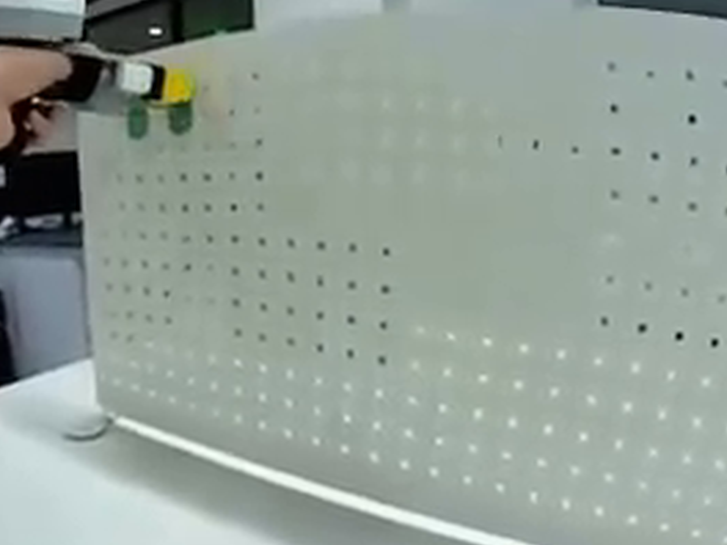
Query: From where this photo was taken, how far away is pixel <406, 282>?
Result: 403 millimeters
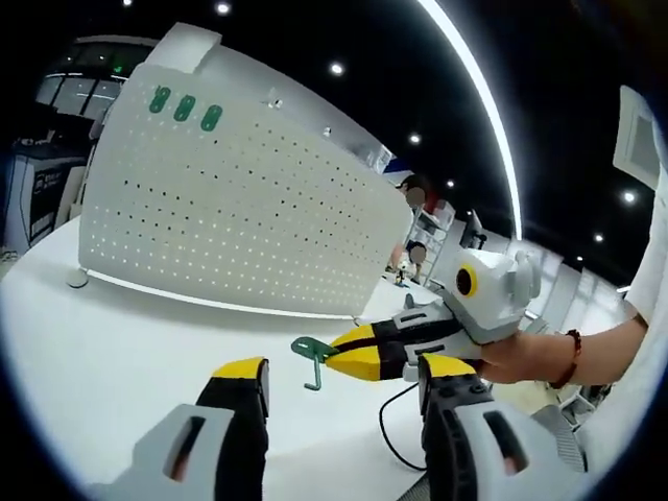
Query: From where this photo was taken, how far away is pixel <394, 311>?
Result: 846 millimeters
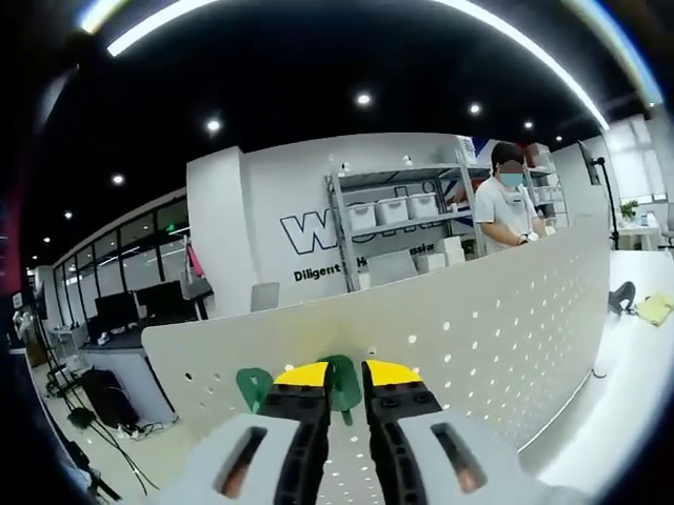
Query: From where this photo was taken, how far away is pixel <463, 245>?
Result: 2675 millimeters
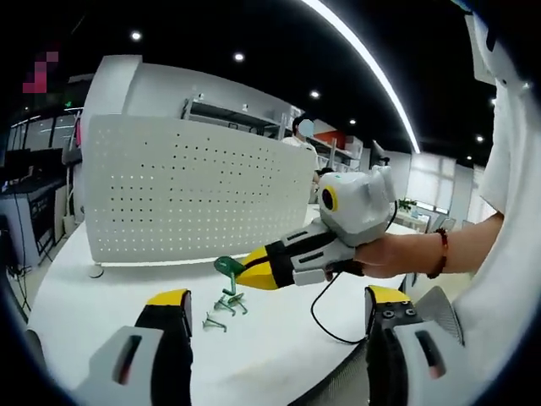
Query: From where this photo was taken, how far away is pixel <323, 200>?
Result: 188 millimeters
